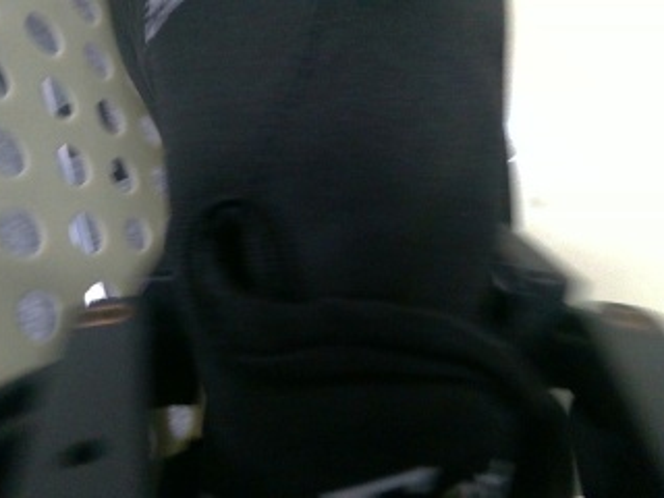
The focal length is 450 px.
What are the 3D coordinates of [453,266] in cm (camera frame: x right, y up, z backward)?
(2.0, -0.3, -7.7)

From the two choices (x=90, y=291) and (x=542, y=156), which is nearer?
(x=90, y=291)

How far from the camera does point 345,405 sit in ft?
0.231

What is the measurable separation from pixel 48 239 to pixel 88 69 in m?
0.051

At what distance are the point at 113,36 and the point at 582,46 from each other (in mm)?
121

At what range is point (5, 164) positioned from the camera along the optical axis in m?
0.082

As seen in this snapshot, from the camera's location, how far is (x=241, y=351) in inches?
2.76

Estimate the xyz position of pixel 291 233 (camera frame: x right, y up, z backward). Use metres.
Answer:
(-0.007, 0.002, -0.073)

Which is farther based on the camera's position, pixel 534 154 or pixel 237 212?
pixel 534 154

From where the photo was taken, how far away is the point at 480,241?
7.9cm

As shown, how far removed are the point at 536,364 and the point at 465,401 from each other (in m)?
0.014

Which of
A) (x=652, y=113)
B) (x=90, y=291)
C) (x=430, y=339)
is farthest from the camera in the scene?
(x=652, y=113)

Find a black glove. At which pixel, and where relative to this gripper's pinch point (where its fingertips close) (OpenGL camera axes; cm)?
(337, 208), offset (-0.3, 0.9, 3.7)

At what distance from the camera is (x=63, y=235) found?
0.092 m

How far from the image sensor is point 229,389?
2.77 inches

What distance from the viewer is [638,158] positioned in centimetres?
11.6

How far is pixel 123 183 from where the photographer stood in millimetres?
114

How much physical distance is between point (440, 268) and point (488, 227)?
0.012m
